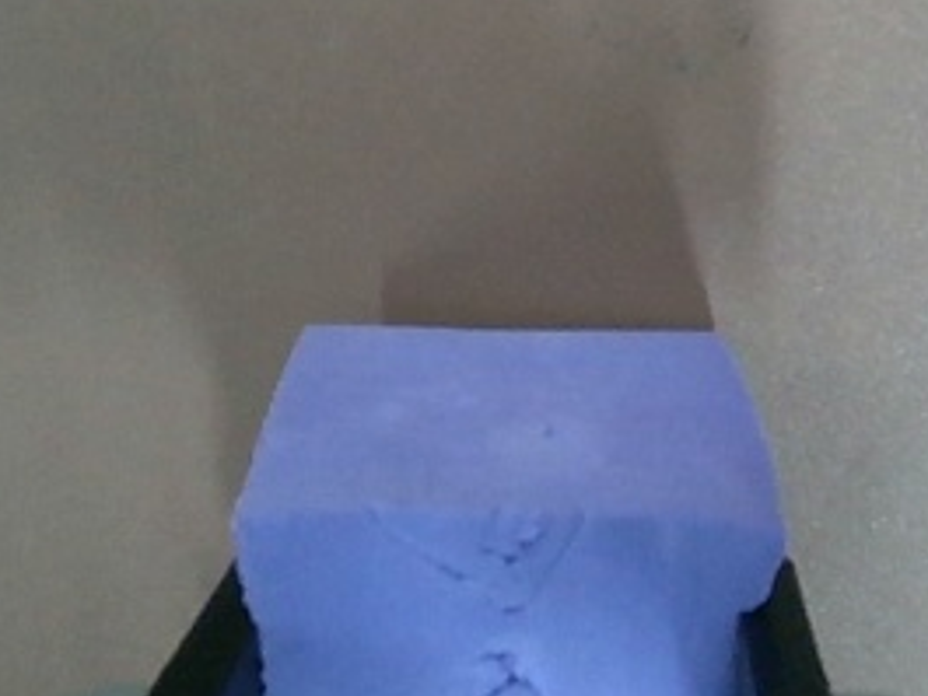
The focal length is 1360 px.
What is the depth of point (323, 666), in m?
0.138
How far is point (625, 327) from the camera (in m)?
0.196
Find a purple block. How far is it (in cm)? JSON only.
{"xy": [509, 536], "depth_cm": 13.6}
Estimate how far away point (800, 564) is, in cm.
20.4
